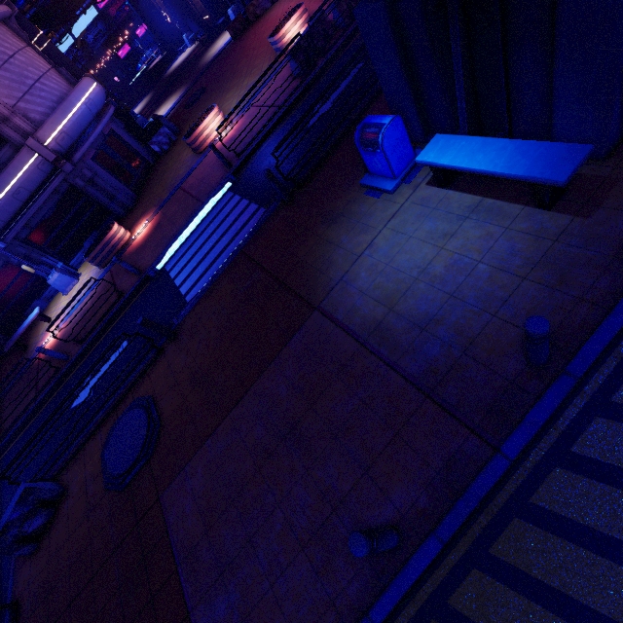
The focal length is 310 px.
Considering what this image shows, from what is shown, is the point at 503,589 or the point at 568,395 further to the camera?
the point at 568,395

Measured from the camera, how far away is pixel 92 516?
23.5 ft

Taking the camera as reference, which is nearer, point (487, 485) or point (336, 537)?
point (487, 485)

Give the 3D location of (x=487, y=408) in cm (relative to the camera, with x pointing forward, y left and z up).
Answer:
(401, -226, -125)

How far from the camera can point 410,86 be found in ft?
19.7

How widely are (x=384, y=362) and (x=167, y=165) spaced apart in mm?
17706

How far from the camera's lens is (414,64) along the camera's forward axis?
5.72m

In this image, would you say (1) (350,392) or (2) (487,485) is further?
(1) (350,392)

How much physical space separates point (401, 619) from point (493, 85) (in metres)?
7.56

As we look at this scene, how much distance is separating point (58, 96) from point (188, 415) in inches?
675

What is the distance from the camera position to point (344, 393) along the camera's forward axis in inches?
204

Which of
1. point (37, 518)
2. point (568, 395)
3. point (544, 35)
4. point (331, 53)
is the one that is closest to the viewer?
point (568, 395)

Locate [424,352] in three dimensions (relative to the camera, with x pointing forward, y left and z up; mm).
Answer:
(4777, -1739, -634)

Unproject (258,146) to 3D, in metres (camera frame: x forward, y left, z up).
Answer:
(12.17, 2.07, 6.45)

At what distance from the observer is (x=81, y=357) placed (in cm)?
1203

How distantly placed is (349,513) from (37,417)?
13217mm

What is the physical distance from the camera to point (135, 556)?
19.5 ft

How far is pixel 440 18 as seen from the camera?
468cm

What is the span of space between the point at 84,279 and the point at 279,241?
1324cm

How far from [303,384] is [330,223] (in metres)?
3.88

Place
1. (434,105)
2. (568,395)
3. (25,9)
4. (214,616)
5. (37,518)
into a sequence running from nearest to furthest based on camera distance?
(568,395) → (214,616) → (434,105) → (37,518) → (25,9)

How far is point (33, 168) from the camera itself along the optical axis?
45.5ft

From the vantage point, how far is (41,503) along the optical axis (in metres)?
7.89
